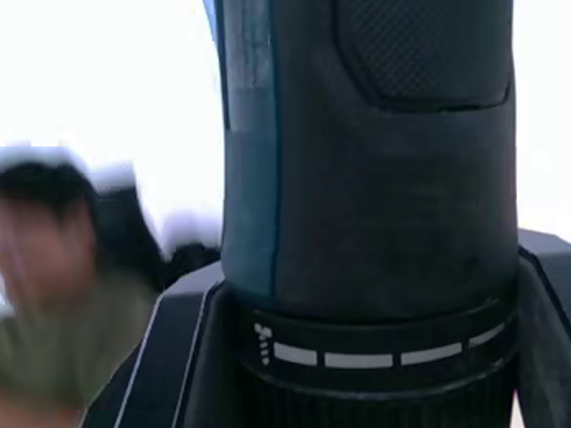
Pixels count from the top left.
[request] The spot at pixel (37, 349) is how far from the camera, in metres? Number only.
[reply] 0.988
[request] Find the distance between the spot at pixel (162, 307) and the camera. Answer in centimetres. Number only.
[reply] 8.2
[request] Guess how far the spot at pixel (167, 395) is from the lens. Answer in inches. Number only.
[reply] 2.6
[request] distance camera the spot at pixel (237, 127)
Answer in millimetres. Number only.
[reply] 77
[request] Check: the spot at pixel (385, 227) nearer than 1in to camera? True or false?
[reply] false
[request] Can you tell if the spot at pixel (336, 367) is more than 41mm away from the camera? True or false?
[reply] true
